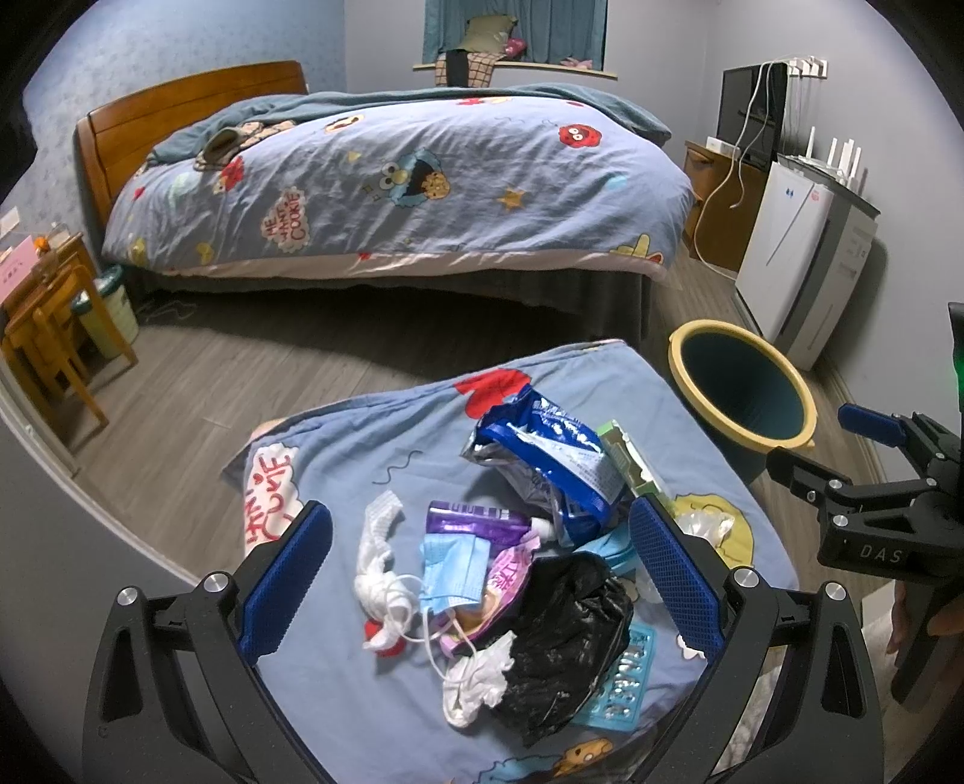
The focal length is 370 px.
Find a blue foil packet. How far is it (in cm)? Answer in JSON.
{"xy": [557, 464], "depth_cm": 29.3}
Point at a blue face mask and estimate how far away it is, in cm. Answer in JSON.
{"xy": [456, 559], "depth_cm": 26.1}
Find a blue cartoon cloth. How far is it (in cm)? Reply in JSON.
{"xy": [329, 450], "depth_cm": 36.0}
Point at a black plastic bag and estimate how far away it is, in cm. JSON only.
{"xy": [570, 627], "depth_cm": 20.6}
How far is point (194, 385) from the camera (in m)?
0.77
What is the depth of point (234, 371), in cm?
79.9
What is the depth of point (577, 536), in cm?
29.0
